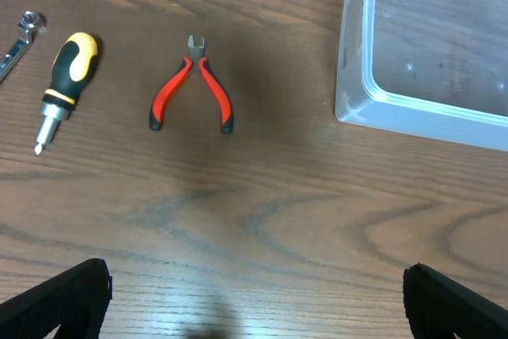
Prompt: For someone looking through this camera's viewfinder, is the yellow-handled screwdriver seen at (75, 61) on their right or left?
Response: left

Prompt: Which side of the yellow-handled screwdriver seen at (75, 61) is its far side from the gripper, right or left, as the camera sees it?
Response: left

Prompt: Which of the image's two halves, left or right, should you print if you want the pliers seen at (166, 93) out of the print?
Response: right

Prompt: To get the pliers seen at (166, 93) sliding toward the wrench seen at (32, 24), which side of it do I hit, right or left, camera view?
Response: right

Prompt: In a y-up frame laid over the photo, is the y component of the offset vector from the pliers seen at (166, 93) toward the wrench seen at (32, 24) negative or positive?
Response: positive

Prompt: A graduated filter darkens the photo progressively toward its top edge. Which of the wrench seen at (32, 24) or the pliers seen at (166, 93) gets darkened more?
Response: the wrench

